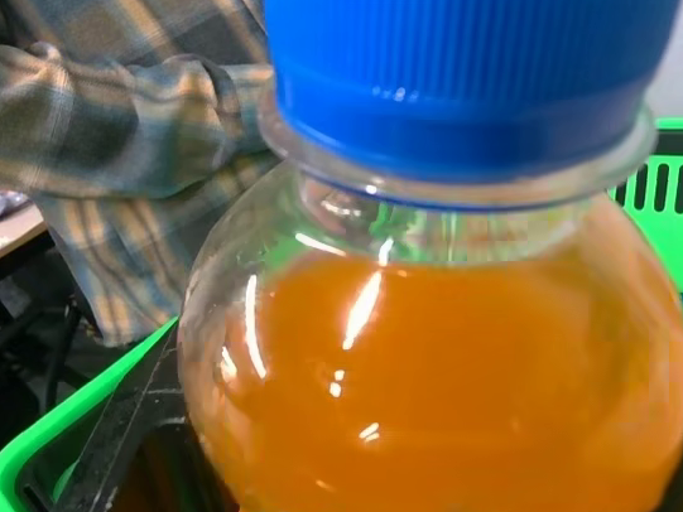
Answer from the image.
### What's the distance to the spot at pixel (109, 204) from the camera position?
It's 470 millimeters away.

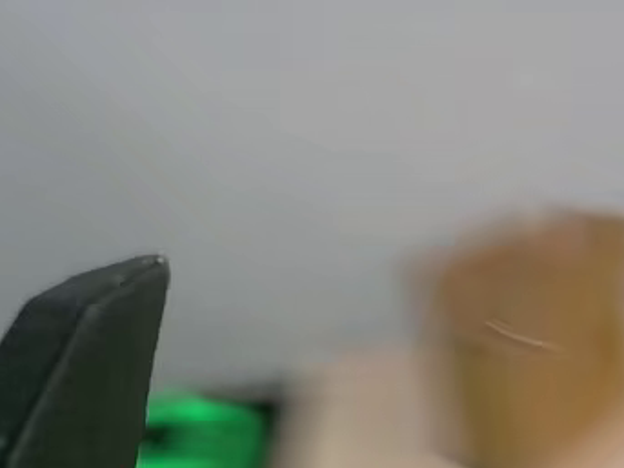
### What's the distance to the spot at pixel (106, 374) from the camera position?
It's 78 millimeters away.

